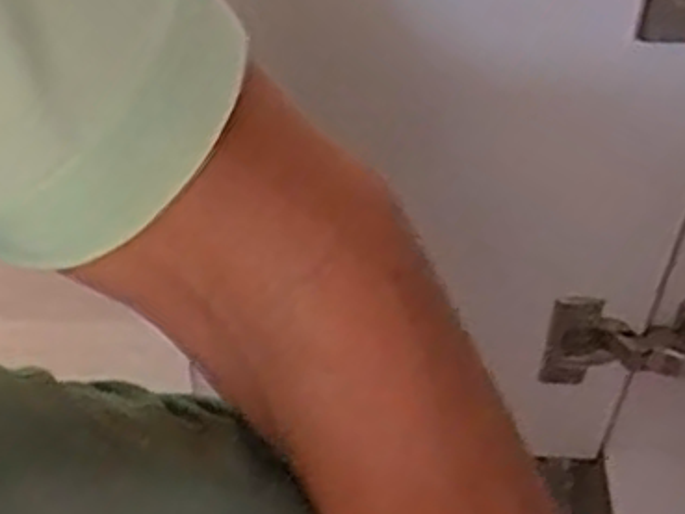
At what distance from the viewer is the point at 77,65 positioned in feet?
0.685

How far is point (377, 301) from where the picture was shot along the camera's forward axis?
0.796 ft

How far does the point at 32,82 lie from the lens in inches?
8.08

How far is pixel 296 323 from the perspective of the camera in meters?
0.241

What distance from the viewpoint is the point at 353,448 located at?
0.246m

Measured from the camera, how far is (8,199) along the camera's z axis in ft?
0.706

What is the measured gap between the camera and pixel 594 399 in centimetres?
62.5

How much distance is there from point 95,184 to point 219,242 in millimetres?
31

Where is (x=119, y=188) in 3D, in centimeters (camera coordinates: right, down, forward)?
(-4.6, -1.4, 21.9)

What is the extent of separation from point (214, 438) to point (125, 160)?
99 mm

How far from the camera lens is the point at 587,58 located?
0.438m

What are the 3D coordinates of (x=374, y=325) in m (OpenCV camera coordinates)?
(0.007, 0.016, 0.240)

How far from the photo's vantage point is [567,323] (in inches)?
21.25

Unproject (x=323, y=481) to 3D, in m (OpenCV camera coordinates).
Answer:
(-0.005, 0.055, 0.253)
